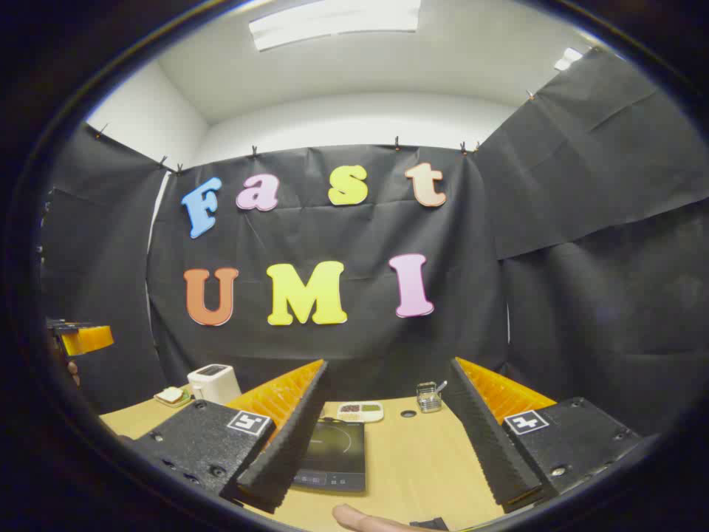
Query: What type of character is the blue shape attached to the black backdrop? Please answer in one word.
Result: Letter
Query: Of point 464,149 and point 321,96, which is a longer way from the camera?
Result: Point 321,96.
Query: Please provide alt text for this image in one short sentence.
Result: A gripper with two orange and black jaws extends over a light wooden table enclosed by black fabric.
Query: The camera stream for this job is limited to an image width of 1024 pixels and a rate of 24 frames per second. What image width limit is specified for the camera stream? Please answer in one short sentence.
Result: The image width limit is 1024 pixels.
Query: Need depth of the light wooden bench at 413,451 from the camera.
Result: 41.4 cm.
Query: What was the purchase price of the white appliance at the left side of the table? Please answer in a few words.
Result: The photo cannot show that.
